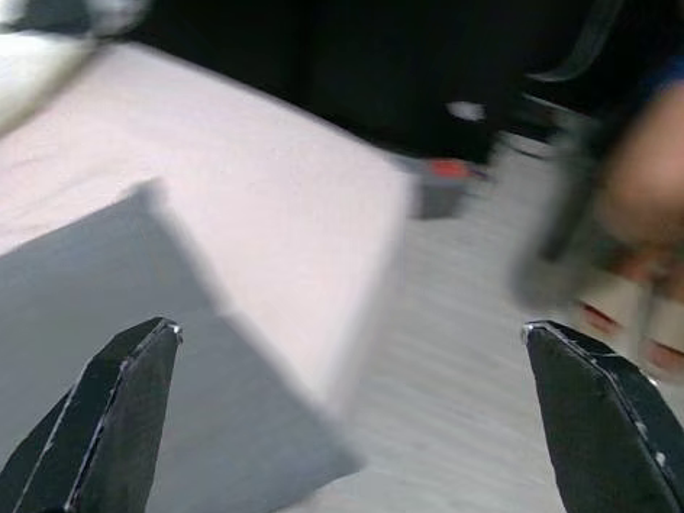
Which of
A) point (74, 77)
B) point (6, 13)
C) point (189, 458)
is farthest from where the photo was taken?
point (74, 77)

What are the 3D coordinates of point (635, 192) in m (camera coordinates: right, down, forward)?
(0.422, -0.093, 0.874)

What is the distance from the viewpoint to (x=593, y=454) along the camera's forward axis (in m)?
0.086

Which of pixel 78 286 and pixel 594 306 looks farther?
pixel 594 306

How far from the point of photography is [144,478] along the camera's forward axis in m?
0.089

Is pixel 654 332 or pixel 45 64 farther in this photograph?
pixel 654 332

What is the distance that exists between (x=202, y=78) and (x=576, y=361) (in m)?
0.791

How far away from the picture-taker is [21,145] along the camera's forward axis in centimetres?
62.1

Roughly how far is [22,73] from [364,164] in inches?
16.07

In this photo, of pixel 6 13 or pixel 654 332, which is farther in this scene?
pixel 654 332

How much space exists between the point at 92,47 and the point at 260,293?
16.15 inches

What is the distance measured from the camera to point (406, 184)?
0.777 m

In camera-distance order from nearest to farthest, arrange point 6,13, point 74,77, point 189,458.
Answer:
point 189,458, point 6,13, point 74,77

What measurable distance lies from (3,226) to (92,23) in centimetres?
29.3

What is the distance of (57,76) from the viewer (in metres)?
0.670

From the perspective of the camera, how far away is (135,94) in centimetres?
73.6

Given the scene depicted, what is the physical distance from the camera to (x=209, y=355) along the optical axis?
1.286 ft

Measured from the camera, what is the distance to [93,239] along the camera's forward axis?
0.415 m

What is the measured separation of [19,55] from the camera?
615 millimetres

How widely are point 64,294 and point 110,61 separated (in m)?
0.500

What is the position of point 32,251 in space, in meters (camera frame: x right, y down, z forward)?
(-0.213, -0.003, 0.394)

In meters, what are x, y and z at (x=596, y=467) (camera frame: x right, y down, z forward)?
(0.036, 0.030, 0.085)

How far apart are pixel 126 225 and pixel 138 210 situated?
23 mm
